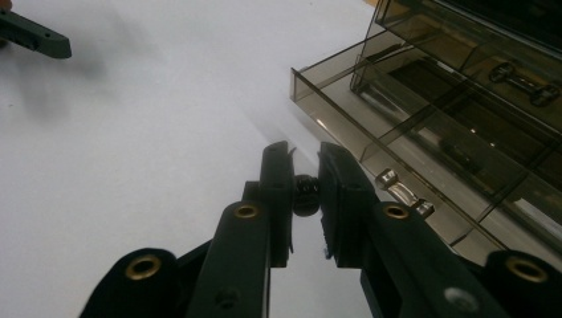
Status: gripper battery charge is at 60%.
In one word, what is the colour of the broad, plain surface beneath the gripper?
White
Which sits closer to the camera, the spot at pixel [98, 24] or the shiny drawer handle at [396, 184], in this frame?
the shiny drawer handle at [396, 184]
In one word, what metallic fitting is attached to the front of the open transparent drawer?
Handle
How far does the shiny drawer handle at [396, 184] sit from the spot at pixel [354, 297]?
roughly 7.0 cm
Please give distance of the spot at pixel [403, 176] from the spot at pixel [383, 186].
roughly 1.2 cm
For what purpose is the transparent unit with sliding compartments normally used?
Storing small items
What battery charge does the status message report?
The reported battery charge is 60%.
